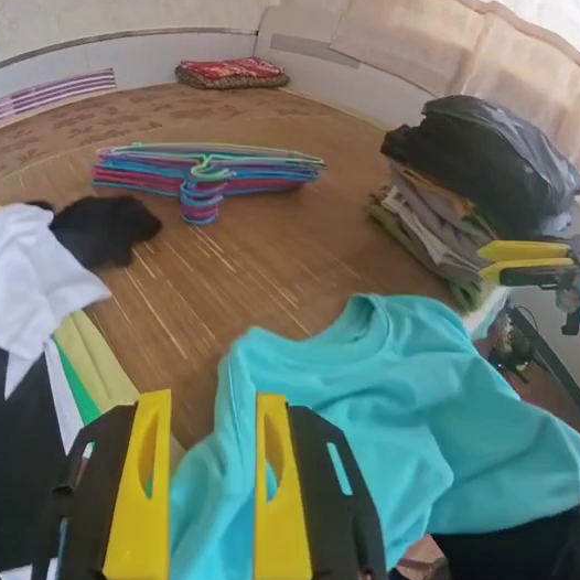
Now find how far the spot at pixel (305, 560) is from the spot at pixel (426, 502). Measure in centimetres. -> 31.7 cm
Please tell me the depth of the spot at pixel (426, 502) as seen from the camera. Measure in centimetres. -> 27.7 cm
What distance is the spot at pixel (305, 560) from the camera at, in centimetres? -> 5.1 cm
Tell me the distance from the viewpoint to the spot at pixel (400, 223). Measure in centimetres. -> 71.5 cm
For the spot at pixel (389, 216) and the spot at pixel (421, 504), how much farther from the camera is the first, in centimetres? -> 45.8 cm
